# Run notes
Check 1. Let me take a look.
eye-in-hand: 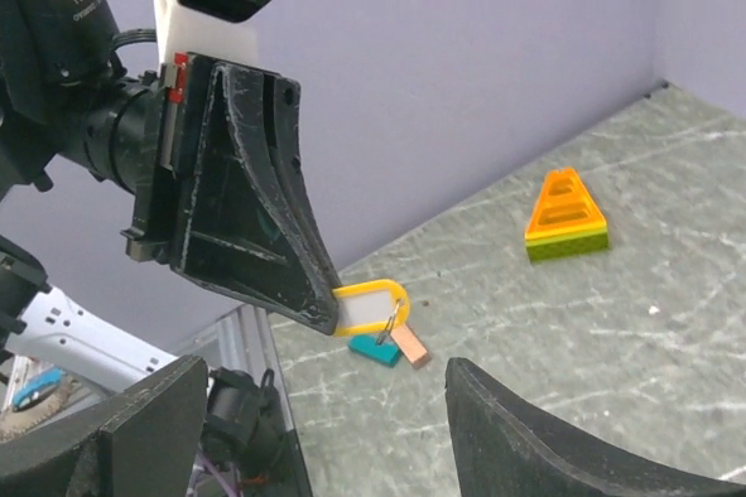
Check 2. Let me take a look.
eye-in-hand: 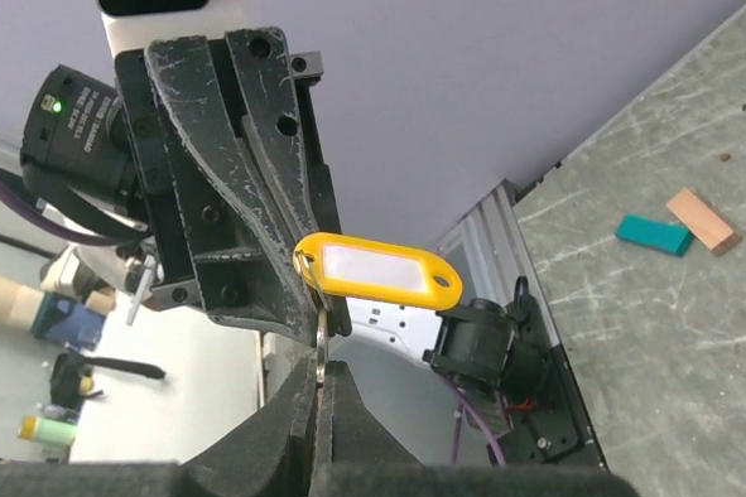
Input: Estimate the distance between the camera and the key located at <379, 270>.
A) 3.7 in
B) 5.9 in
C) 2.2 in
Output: B
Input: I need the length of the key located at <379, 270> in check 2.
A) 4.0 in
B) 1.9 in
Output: B
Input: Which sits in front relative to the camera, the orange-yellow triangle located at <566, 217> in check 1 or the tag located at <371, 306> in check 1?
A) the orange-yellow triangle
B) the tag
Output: B
